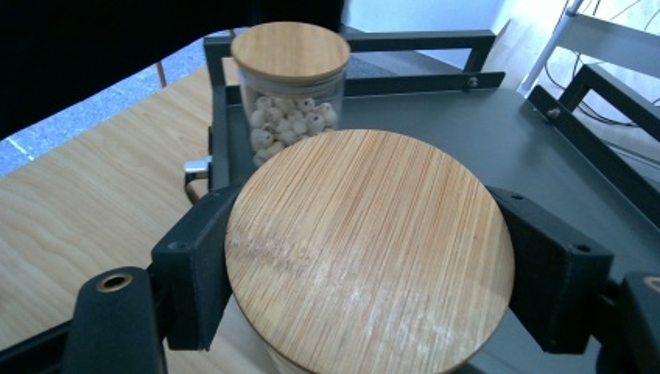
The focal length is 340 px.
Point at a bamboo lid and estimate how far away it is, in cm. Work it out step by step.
Position in the image: (369, 251)
Opposite edges: (226, 251), (511, 251)
Size in pixels = 511 - 226 = 285 px
Physical size ≈ 5.7 cm
Distance = focal length · physical size / size in pixels = 340 · 5.7 / 285 = 6.8 cm
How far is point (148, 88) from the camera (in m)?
1.506
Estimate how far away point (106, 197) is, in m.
0.371
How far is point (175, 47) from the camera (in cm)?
127.1
